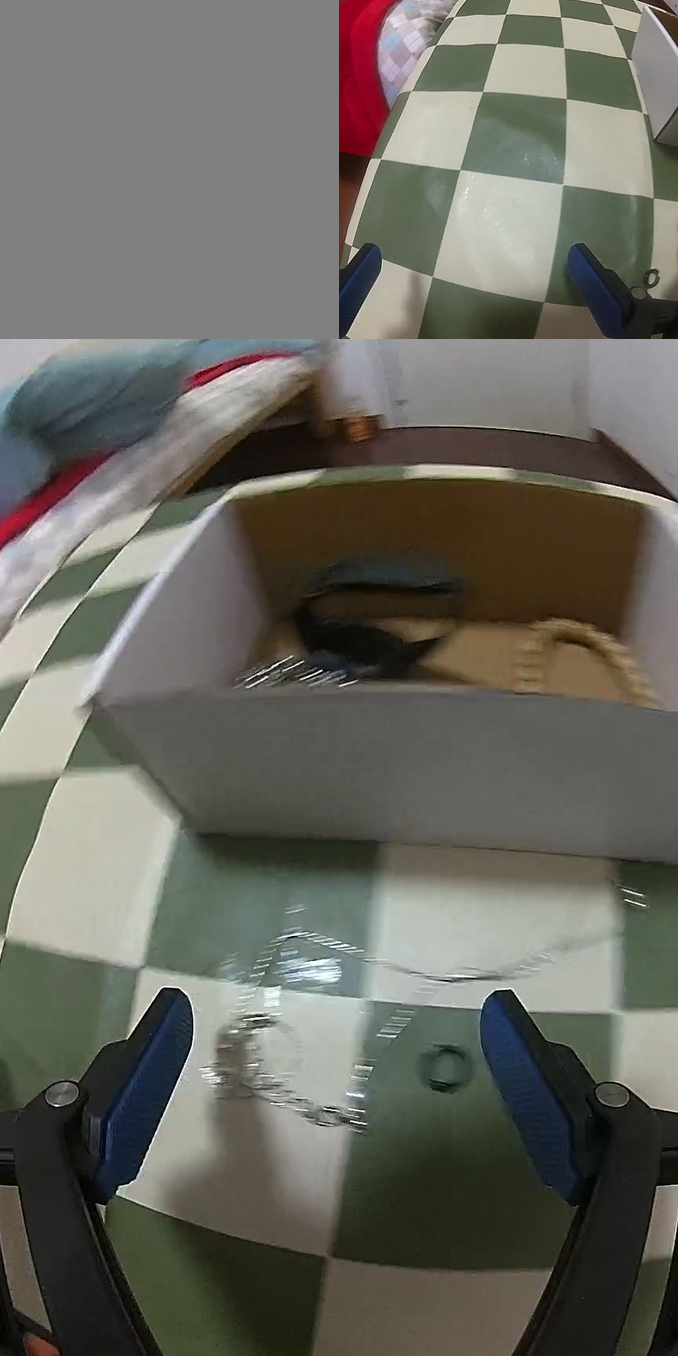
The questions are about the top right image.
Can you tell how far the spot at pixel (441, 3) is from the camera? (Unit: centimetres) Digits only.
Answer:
33.1
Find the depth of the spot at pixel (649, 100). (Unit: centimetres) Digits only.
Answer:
17.5
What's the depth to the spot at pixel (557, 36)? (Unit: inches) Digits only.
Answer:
9.2
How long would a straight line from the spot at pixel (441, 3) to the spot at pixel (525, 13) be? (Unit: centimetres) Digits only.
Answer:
18.7
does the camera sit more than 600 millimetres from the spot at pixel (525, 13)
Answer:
No.
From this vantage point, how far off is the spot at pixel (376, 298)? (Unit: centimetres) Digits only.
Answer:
12.6
